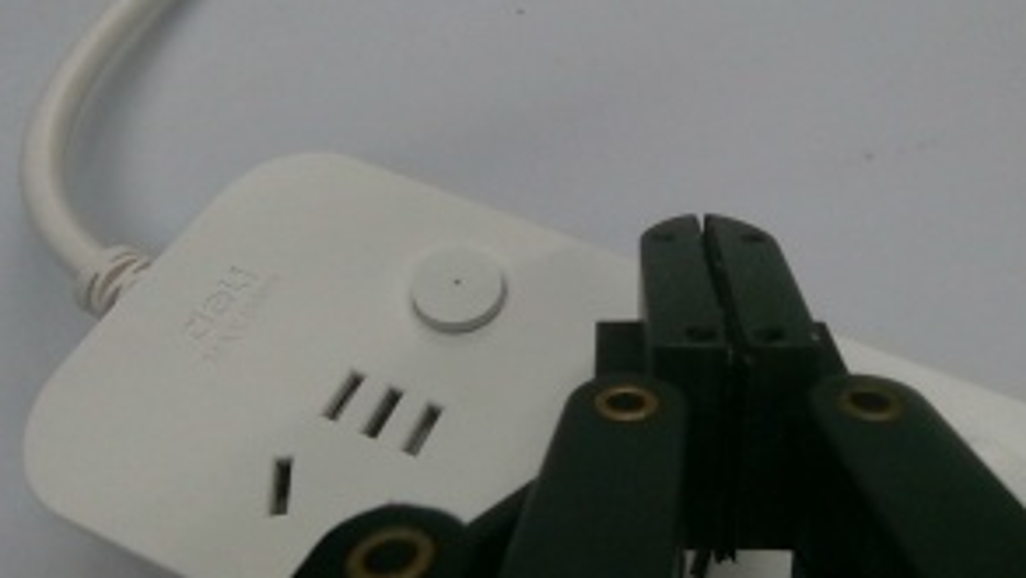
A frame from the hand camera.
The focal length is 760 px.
1. If the image were flipped top to bottom before planning, on which side, left or right, would the power strip appear?
[1] right
[2] left
[2] left
2. Were the photo printed and hung upside down on a wall, which of the round button near 460,274 or the power strip would be seen nearer the ceiling?
[1] the round button
[2] the power strip
[2] the power strip
